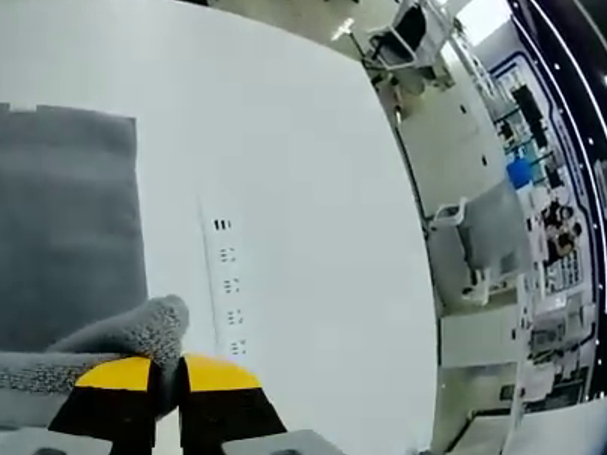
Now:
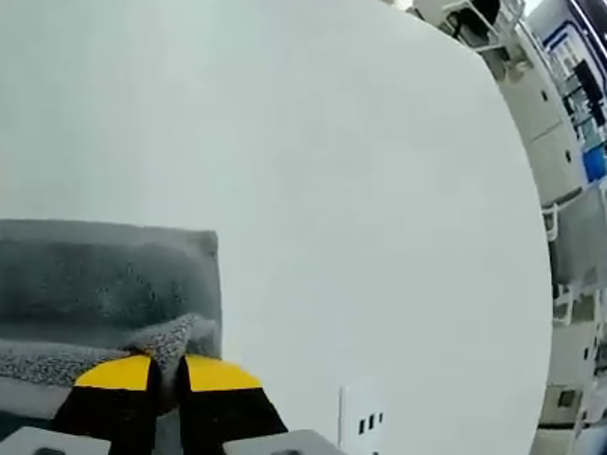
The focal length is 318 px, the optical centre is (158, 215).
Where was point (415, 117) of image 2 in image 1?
[261, 88]
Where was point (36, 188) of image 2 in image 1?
[61, 97]
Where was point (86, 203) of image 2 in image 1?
[82, 104]
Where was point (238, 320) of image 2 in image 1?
[144, 153]
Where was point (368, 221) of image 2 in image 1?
[215, 127]
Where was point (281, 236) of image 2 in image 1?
[166, 125]
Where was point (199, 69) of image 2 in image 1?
[135, 58]
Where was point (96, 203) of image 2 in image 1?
[87, 104]
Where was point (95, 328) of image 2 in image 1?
[84, 147]
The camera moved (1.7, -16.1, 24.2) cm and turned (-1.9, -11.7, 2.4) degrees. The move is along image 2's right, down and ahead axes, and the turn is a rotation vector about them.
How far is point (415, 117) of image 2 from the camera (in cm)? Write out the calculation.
Same point in image 1: (261, 88)
Lens distortion: too large to triangulate
Estimated depth ≈ 24.1 cm
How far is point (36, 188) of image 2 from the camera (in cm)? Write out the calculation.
Same point in image 1: (61, 97)
Lens distortion: too large to triangulate
Estimated depth ≈ 18.9 cm
